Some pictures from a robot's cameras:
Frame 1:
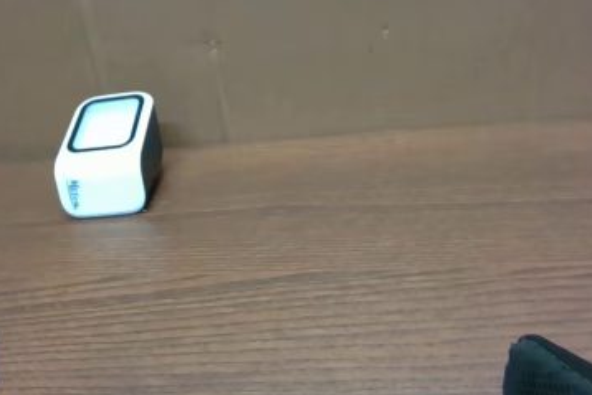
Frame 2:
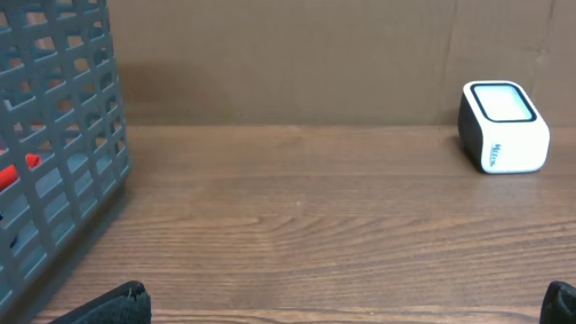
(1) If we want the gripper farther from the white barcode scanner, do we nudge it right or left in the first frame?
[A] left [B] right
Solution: B
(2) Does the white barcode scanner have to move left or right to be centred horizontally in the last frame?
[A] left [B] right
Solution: A
